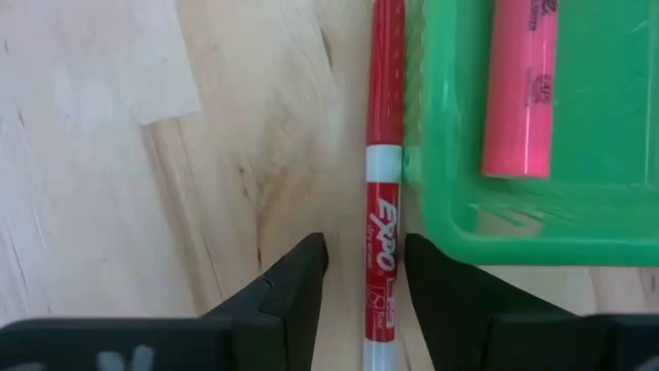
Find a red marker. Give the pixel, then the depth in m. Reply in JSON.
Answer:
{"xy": [383, 206], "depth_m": 0.100}

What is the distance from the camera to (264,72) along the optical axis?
0.107 meters

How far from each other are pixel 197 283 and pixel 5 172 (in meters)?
0.068

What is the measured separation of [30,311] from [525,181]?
0.531 feet

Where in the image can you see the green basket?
[515,223]

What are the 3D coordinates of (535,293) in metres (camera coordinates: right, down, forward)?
(0.071, 0.036, 0.114)

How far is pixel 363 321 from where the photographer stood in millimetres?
109

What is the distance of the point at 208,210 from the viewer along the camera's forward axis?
0.348 feet

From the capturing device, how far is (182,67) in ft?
0.347

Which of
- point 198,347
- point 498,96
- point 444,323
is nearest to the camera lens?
point 198,347

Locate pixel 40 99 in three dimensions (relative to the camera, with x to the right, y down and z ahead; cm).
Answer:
(-9.0, -2.7, 10.3)

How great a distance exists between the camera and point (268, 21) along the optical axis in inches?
4.23

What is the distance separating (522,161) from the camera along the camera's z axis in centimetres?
9.3

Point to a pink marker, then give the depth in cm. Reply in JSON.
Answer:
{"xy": [520, 83], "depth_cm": 9.4}

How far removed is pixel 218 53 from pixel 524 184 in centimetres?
10.8

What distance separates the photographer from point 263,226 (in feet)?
0.352

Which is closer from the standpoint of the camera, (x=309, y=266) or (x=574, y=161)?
(x=309, y=266)

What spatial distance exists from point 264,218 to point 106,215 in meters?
0.049

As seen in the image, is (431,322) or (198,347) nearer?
(198,347)

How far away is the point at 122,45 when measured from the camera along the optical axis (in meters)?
0.104
